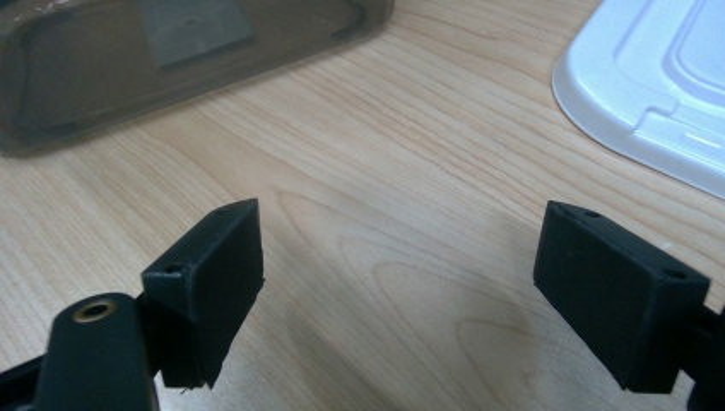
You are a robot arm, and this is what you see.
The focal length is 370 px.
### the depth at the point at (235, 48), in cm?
roughly 18.7 cm

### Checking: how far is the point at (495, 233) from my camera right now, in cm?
roughly 12.2 cm

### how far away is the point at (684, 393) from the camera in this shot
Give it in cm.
roughly 8.4 cm

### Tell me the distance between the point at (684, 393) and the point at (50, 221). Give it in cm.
roughly 19.8 cm

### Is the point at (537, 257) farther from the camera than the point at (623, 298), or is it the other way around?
the point at (537, 257)

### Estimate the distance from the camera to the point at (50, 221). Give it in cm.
roughly 13.6 cm

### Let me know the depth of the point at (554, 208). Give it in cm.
roughly 8.5 cm

